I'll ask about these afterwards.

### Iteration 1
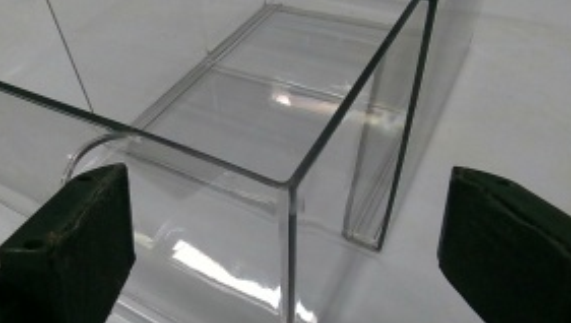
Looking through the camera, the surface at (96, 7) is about 182mm away.

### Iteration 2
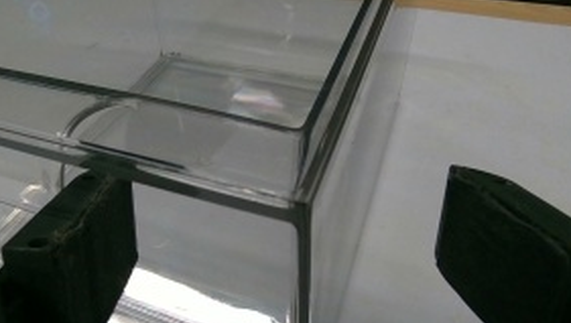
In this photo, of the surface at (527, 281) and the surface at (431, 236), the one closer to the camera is the surface at (527, 281).
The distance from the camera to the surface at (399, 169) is 219mm.
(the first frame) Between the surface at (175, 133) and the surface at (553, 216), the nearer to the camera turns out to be the surface at (553, 216).
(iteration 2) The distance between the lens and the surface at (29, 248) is 60mm.
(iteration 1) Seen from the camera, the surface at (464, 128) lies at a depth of 246mm.
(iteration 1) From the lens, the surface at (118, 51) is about 203mm away.
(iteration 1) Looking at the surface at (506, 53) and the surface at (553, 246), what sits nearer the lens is the surface at (553, 246).
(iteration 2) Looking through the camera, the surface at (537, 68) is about 283mm away.
